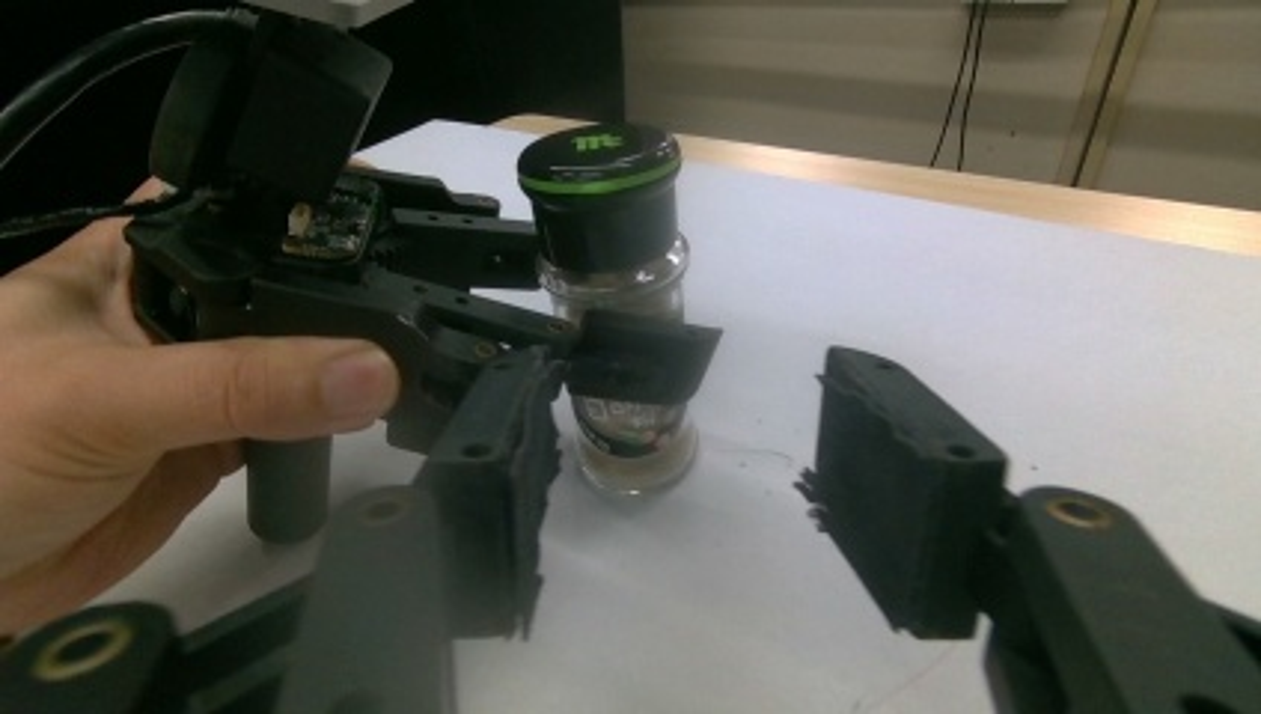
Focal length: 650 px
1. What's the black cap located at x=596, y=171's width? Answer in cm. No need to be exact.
A gripper closing on the black cap located at x=596, y=171 needs an opening of about 3 cm.
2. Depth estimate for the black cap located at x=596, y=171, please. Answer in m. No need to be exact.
The black cap located at x=596, y=171 sits 0.15 m from the camera.
